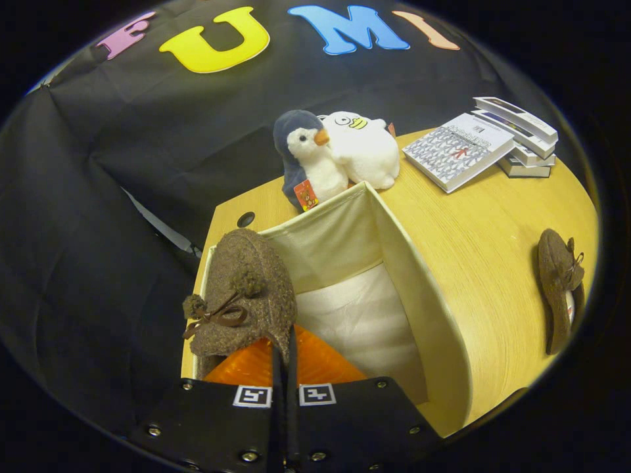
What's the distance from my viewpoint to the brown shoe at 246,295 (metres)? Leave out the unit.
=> 0.131
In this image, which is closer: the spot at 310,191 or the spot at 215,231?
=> spot at 310,191
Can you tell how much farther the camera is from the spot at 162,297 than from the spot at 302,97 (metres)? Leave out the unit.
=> 0.082
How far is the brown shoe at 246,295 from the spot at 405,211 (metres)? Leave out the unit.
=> 0.328
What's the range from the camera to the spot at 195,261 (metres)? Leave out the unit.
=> 0.778
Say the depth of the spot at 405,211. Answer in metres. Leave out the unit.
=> 0.361
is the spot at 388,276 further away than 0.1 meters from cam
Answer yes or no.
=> yes
